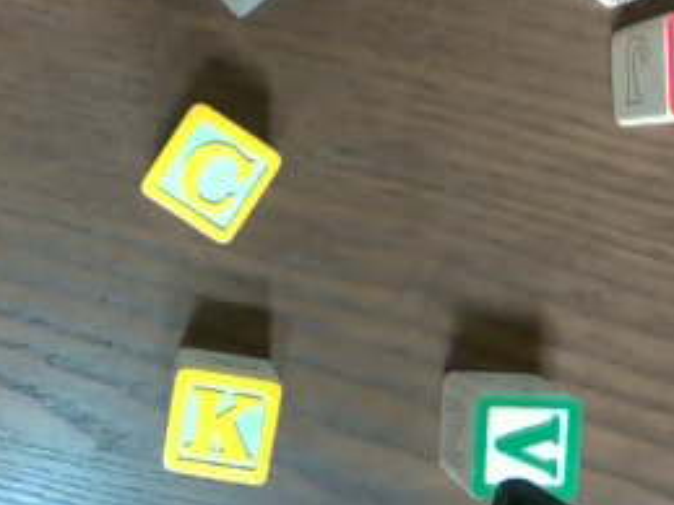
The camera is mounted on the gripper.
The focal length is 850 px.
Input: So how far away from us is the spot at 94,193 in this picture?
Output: Looks like 25.6cm.
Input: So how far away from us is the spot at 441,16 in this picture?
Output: Looks like 27.3cm.
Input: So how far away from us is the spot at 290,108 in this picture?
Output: Looks like 26.6cm.
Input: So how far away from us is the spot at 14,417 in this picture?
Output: Looks like 25.6cm.
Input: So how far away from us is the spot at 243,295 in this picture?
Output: Looks like 26.7cm.
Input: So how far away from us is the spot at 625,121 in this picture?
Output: Looks like 27.9cm.
